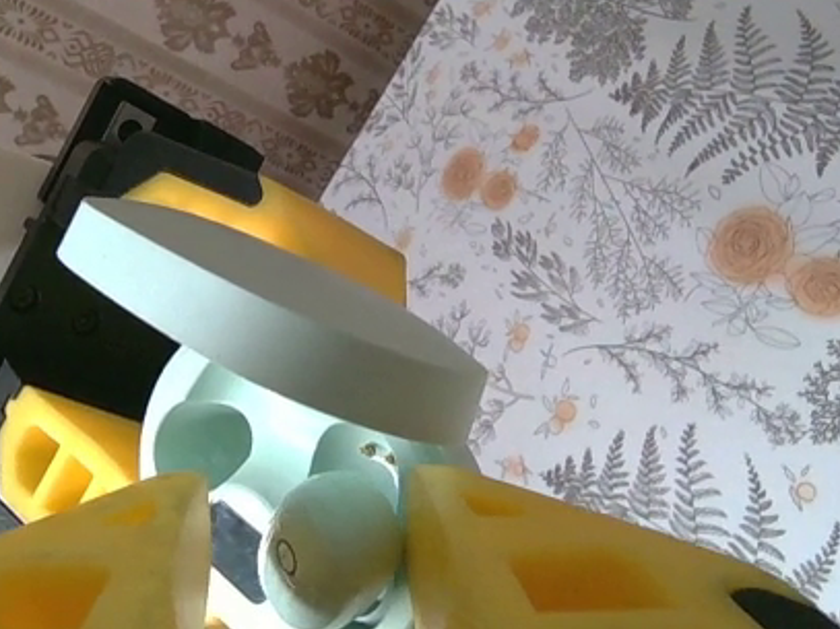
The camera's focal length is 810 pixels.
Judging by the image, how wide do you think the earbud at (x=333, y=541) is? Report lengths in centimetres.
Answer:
Approx. 1.7 centimetres.
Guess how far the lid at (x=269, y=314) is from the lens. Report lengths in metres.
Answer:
Approx. 0.080 metres.
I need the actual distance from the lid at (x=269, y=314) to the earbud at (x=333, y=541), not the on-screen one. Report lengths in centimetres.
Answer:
Approx. 2.9 centimetres.
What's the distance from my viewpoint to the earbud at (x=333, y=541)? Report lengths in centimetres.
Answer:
Approx. 8.9 centimetres.
